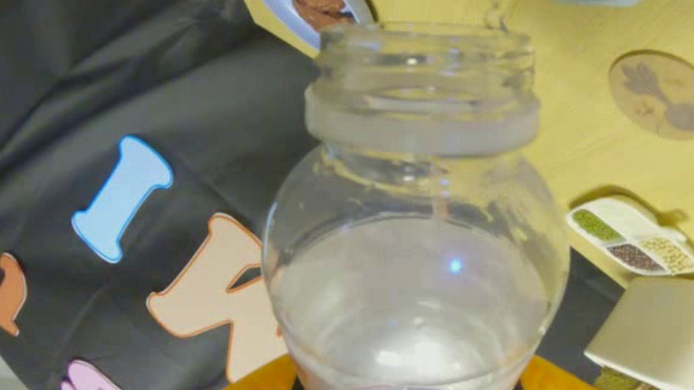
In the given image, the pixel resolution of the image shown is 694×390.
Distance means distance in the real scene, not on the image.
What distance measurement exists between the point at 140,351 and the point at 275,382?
2.682ft

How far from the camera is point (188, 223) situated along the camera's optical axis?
74.0 centimetres

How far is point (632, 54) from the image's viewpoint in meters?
0.20

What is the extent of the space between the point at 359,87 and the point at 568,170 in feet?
1.35

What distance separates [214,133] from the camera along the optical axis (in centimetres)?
75.4

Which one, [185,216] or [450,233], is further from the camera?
[185,216]

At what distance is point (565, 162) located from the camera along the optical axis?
1.264 feet

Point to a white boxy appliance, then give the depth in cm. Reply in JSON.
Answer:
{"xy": [677, 338], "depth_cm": 27.9}

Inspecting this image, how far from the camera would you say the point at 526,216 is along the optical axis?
7.0cm

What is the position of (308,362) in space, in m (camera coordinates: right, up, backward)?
(-0.010, -0.042, -0.080)

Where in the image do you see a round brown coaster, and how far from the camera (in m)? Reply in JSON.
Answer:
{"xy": [664, 93], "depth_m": 0.201}

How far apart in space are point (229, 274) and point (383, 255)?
2.315 feet

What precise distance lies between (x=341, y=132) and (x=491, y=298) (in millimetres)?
44

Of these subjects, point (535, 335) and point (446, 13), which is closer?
point (535, 335)

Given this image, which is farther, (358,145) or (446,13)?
(446,13)

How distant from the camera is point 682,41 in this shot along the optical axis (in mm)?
155

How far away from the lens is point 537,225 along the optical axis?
0.232 feet

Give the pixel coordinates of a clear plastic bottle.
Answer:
(417, 254)

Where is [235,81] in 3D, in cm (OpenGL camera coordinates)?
(-23.4, 26.2, -75.8)

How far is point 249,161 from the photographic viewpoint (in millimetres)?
739
